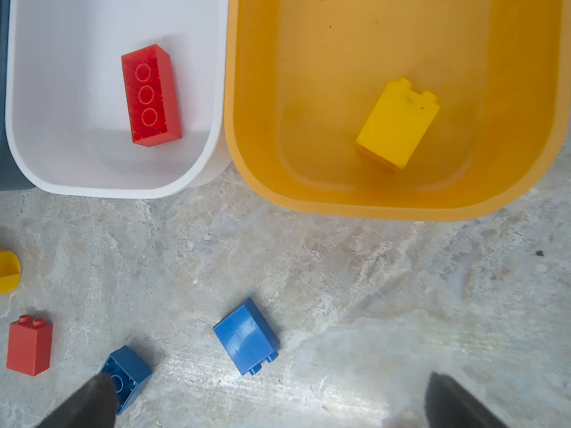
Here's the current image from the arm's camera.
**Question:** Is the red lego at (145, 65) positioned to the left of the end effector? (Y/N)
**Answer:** Y.

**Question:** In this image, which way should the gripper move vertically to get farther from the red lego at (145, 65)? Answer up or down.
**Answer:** down

